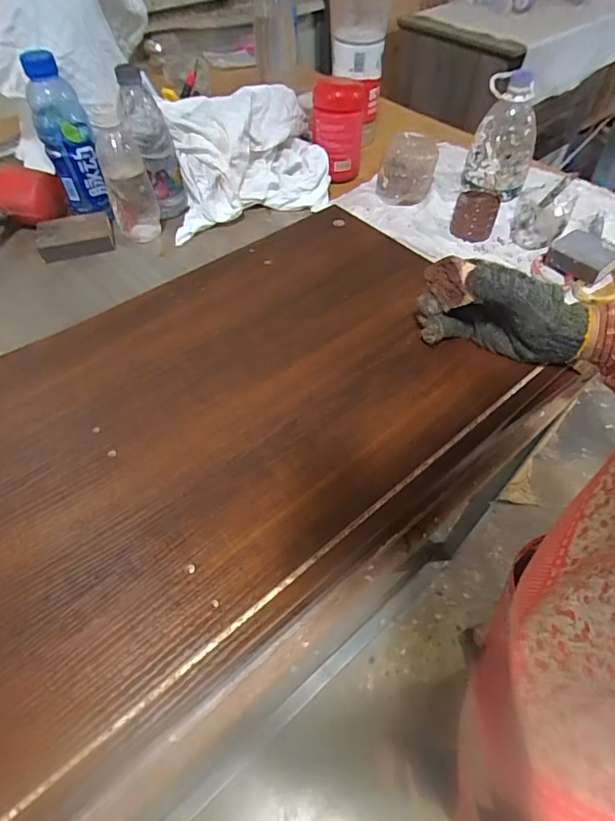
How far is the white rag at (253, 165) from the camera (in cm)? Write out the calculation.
Edge pixels: (181, 174), (327, 154)
Physical size ≈ 23.9 cm
Size in the image = √((327 - 181)² + (174 - 154)²) = 147 px
Focal length ≈ 450 px
Depth = focal length × physical size / size in the image = 450 × 23.9 / 147 = 73.2 cm
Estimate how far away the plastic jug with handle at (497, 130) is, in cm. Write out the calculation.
Edge pixels: (528, 71), (487, 193)
Physical size ≈ 20.7 cm
Size in the image = √((528 - 487)² + (193 - 71)²) = 129 px
Depth = focal length × physical size / size in the image = 450 × 20.7 / 129 = 72.2 cm
